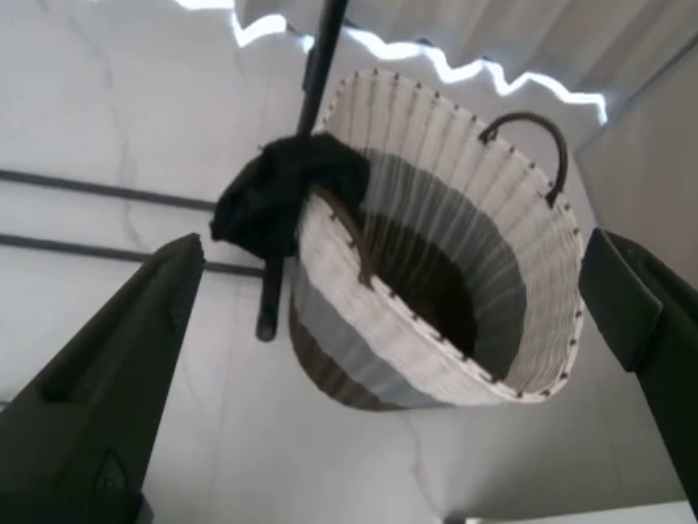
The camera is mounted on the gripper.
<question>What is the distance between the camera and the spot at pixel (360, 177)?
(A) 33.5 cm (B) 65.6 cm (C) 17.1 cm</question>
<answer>(B)</answer>
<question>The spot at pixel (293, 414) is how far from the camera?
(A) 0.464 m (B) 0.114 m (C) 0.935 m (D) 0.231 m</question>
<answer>(C)</answer>
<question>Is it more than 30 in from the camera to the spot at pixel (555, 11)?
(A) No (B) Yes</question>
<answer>(B)</answer>
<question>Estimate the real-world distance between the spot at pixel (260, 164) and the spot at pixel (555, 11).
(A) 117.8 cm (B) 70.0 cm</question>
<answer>(A)</answer>
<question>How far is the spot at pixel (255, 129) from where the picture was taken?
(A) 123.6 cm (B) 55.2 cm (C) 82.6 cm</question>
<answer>(A)</answer>
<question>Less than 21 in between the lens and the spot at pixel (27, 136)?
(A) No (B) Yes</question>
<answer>(A)</answer>
